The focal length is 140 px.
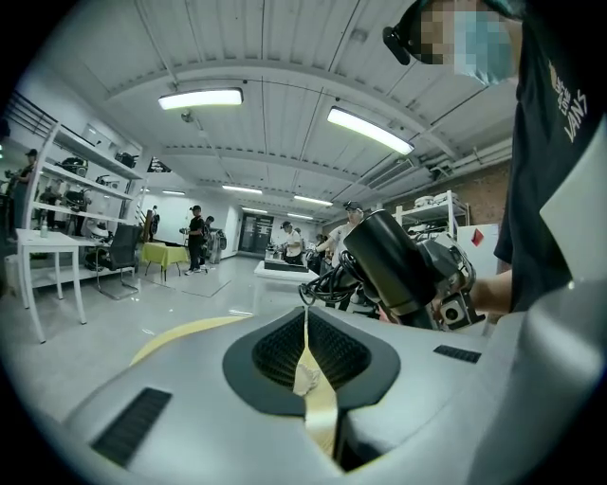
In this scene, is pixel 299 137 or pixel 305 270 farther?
pixel 299 137

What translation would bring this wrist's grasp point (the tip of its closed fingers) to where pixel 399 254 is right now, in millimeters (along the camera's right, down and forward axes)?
(105, -35, 42)

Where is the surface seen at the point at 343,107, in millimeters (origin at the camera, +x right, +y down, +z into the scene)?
(540, -1844, 1547)

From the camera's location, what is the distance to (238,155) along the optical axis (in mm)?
2730

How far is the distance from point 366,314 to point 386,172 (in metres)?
2.73

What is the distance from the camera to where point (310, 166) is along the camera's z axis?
121.30 inches

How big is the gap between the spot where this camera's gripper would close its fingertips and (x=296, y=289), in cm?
149.7

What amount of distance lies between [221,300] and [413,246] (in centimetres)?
268.0

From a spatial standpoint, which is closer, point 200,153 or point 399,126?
point 399,126

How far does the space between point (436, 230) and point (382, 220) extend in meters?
2.43

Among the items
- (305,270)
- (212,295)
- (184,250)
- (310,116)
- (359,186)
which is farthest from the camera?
(359,186)

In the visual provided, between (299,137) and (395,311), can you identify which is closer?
(395,311)

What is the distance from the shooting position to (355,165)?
2.91 metres

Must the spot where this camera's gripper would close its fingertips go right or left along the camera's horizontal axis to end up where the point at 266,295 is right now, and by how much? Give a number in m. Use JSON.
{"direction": "left", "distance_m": 0.357}

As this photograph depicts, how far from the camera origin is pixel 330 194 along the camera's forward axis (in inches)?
187.54

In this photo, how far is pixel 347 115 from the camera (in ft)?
4.25

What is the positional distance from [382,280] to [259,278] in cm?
113.0

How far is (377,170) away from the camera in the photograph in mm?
2852

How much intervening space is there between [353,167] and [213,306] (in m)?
3.84

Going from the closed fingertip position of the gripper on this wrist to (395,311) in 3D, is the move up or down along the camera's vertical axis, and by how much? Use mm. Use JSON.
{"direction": "down", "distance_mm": 39}

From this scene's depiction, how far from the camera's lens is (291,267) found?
1482 mm

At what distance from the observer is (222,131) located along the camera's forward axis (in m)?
2.11

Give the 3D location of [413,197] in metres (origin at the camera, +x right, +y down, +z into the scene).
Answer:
(2.507, -0.964, 2.804)

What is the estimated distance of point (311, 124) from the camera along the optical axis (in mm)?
1960

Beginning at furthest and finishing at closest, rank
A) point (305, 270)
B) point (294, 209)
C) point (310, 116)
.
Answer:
point (294, 209) → point (310, 116) → point (305, 270)

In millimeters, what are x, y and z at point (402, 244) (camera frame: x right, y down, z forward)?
(117, 7, 153)

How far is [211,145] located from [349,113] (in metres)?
2.54
